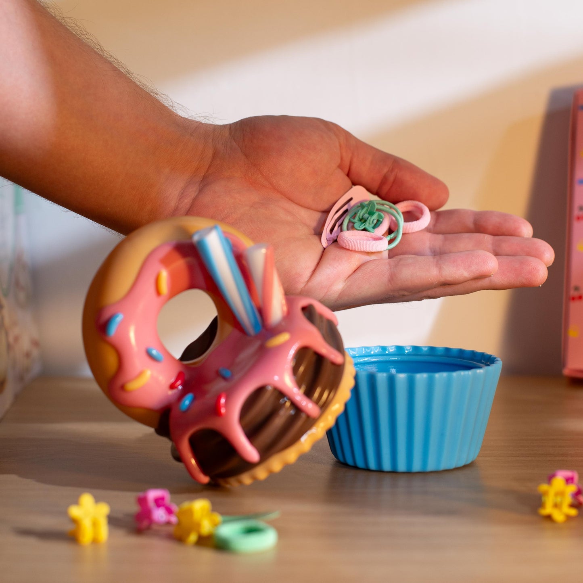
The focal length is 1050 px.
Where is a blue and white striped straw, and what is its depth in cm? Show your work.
Position in the image: (227, 276)
Edge pixels: (203, 228), (255, 333)
Span in pixels = √((255 − 203)² + (333 − 228)²) = 117 px
Real span ≈ 5.1 cm
Depth = focal length × real span / span in pixels = 1050 × 5.1 / 117 = 45.8 cm
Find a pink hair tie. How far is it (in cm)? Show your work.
Position in the image: (362, 241)
Edge pixels: (337, 239), (387, 243)
Span in pixels = √((387 − 337)² + (243 − 239)²) = 50 px
Real span ≈ 2.9 cm
Depth = focal length × real span / span in pixels = 1050 × 2.9 / 50 = 60.9 cm
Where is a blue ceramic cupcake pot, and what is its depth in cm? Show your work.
Position in the image: (415, 408)
Edge pixels: (329, 438), (499, 377)
Span in pixels = √((499 − 329)² + (438 − 377)²) = 181 px
Real span ≈ 8.6 cm
Depth = focal length × real span / span in pixels = 1050 × 8.6 / 181 = 49.9 cm
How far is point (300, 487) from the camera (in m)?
0.483
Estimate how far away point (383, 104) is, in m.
0.756
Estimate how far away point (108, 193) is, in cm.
58.2
